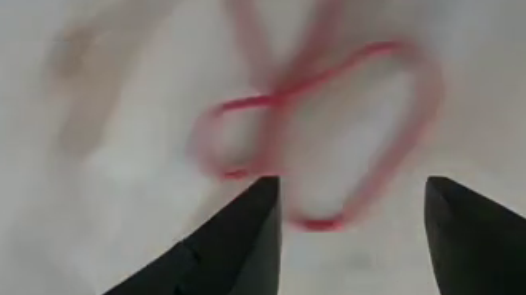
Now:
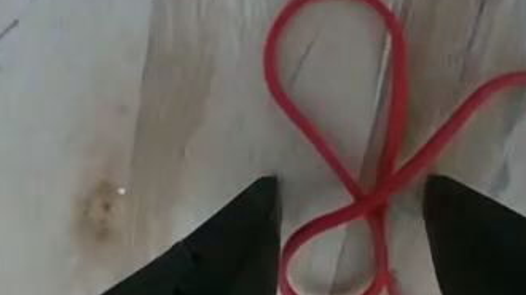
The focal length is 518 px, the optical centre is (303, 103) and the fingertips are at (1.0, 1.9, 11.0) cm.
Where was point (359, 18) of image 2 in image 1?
out of view
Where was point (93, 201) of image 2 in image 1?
[73, 42]
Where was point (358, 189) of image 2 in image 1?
[275, 85]
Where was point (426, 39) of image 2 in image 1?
[346, 0]
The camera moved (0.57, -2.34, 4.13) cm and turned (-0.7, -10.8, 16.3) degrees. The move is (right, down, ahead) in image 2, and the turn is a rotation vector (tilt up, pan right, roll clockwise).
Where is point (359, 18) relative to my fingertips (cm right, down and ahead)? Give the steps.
Match in image 1: out of view, so can't triangulate
Estimated depth ≈ 9.0 cm
Right of the camera = (x − centre x) × depth ÷ focal length = (359 − 303) × 9.0 ÷ 518 = 1.0 cm
Down from the camera = (y − centre y) × depth ÷ focal length = (18 − 103) × 9.0 ÷ 518 = -1.5 cm
Offset = (right, down, depth) − fingertips = (1.0, -1.5, 9.0) − (1.0, 1.9, 11.0) = (0.0, -3.4, -2.0) cm
If I closed now, would that point be between the fingertips? no
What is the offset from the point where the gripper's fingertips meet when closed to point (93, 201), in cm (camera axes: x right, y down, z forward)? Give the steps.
Match in image 1: (73, 42)
Lens distortion: small
With the camera's turn undone = (73, 42) rotated by (0.7, 10.8, -16.3) degrees = (173, 89)
Parallax in y = 89 − 201 = -112 px
Pixels from centre = 89 − 103 = -14 px
Depth = (focal length × move down − pixels from centre × move ahead) ÷ parallax = (518 × (-2.34) − (-14) × 4.13) ÷ (-112) = (-1212.12 − (-57.82)) ÷ (-112) = -1154.3 ÷ (-112) = 10.3 cm
Right of the camera = (x − centre x) × depth ÷ focal length = (93 − 303) × 10.3 ÷ 518 = -4.2 cm
Down from the camera = (y − centre y) × depth ÷ focal length = (201 − 103) × 10.3 ÷ 518 = 1.9 cm
Offset = (right, down, depth) − fingertips = (-4.2, 1.9, 10.3) − (1.0, 1.9, 11.0) = (-5.2, 0.0, -0.7) cm
If I closed now, would that point be between the fingertips? no
